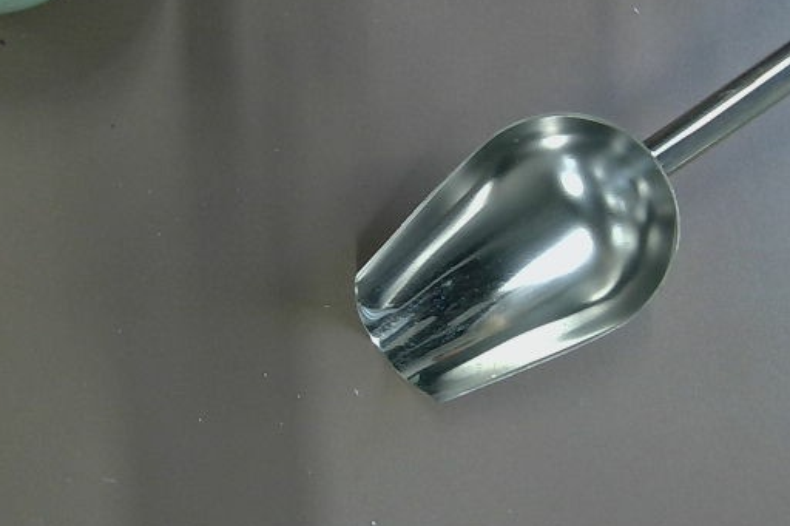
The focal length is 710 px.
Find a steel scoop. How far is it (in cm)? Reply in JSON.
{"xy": [545, 239], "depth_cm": 31.1}
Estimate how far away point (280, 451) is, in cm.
33.9
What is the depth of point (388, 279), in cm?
31.7
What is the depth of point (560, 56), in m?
0.34
